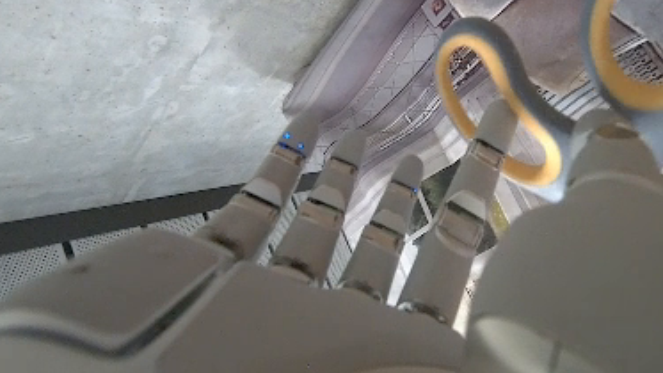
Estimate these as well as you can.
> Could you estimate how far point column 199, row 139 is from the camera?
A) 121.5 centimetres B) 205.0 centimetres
A)
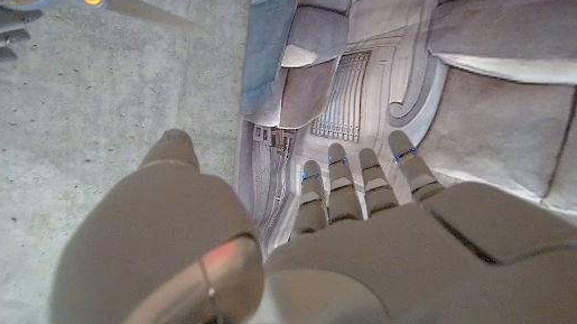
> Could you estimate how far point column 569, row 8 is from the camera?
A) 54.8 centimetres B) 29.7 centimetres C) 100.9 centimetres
B)
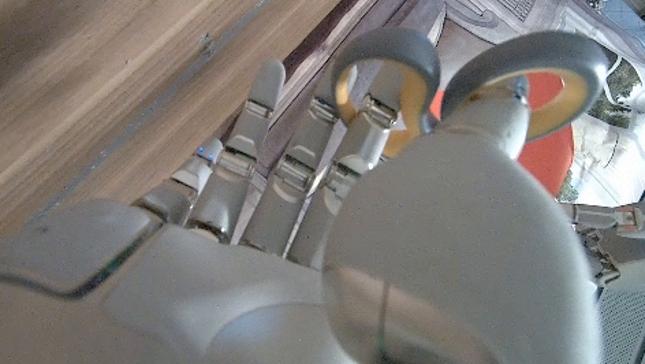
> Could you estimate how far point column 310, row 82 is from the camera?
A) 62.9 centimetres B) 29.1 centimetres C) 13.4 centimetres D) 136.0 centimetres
A)
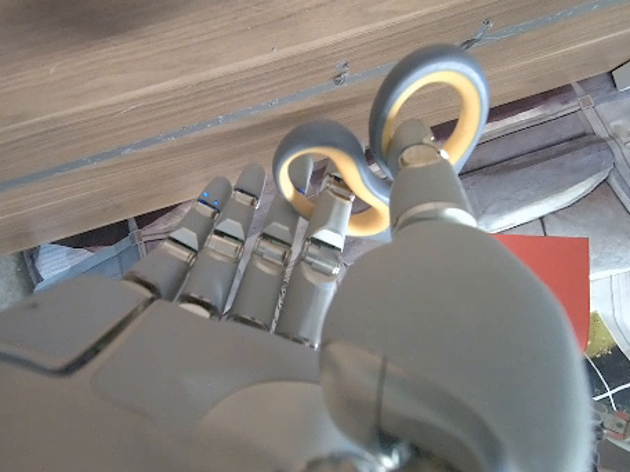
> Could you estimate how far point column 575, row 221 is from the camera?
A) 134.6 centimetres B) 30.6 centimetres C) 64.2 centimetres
C)
